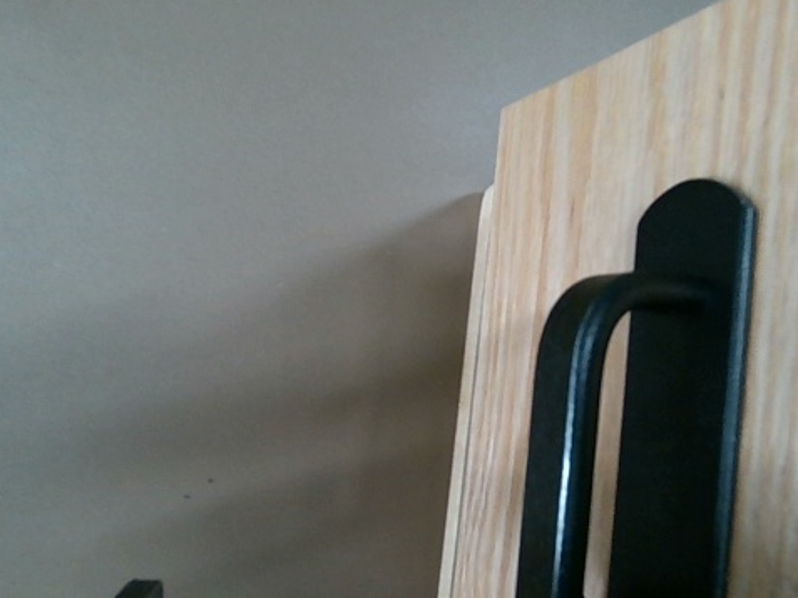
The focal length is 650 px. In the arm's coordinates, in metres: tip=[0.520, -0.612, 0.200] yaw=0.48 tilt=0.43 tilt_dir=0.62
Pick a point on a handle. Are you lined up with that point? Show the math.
Handle: pixel (566, 513)
Going straight down, the gripper lands at: (218, 418)
Error right in the picture ≈ 0.023 m
Error up in the picture ≈ 0.026 m (measured parallel to the ground, though from here the point appears below the landing spot)
Picture right, in the arm's axes = (cos(yaw), sin(yaw)) = (cos(0.48), sin(0.48)) = (0.887, 0.462)
Picture up, in the arm's axes = (-sin(yaw), cos(yaw)) = (-0.462, 0.887)
Move = error right · picture right + error up · picture up = 0.023 · (0.887, 0.462) + 0.026 · (-0.462, 0.887) = (0.008, 0.034) m
New position = tip + move = (0.520, -0.612) + (0.008, 0.034) = (0.528, -0.578) m
Distance to move = √(0.008² + 0.034²) = 0.035 m
Lined up (within 0.02 m)? 0.035 ≥ 0.02, so no
